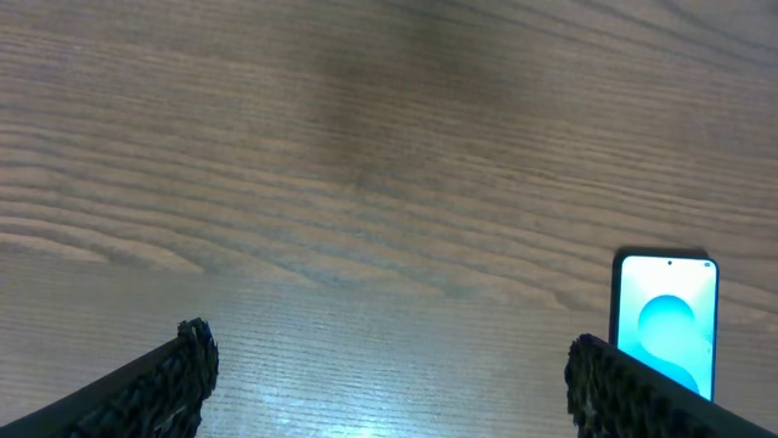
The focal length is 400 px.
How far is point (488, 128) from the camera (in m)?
0.278
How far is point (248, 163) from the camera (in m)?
0.263
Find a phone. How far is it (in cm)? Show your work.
Pixel: (665, 279)
Opposite edges: (611, 320), (717, 325)
Apparent size = √((717 - 611)² + (325 - 320)²) = 106 px
Physical size ≈ 7.6 cm
Distance = focal length · physical size / apparent size = 400 · 7.6 / 106 = 28.7 cm
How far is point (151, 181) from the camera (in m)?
0.258
